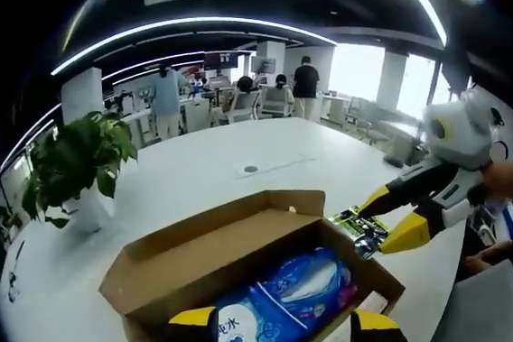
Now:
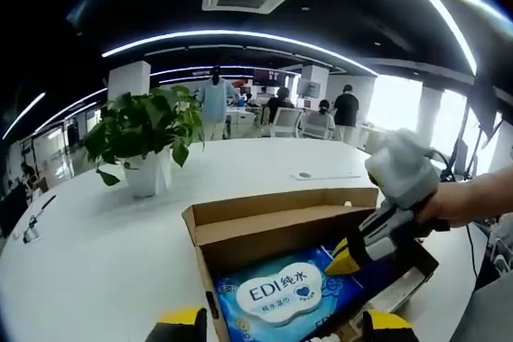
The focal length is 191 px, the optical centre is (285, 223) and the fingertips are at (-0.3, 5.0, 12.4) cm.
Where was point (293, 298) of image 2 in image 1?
out of view
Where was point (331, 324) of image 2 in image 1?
out of view
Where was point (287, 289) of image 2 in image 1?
[220, 340]
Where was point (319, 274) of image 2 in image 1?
[253, 319]
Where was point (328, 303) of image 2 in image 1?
out of view
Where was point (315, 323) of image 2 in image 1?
out of view
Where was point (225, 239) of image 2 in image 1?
[146, 304]
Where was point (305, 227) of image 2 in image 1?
[235, 263]
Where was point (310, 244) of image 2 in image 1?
[244, 279]
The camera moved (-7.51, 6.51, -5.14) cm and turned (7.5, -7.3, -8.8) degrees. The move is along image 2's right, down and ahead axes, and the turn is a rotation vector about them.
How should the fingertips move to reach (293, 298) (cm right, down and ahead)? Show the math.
Match in image 1: out of view, so can't triangulate
Estimated depth: about 21.0 cm
Right of the camera: about 1.0 cm
Down from the camera: about 8.6 cm
Offset = (right, down, depth) - fingertips = (1.0, 8.6, 21.0) - (-0.3, 5.0, 12.4) = (1.3, 3.6, 8.6) cm
Is that point where the fingertips would close? no
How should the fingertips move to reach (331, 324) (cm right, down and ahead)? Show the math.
Match in image 1: out of view, so can't triangulate
Estimated depth: about 21.5 cm
Right of the camera: about 6.0 cm
Down from the camera: about 12.9 cm
Offset = (right, down, depth) - fingertips = (6.0, 12.9, 21.5) - (-0.3, 5.0, 12.4) = (6.3, 7.9, 9.1) cm
Is that point where the fingertips would close? no
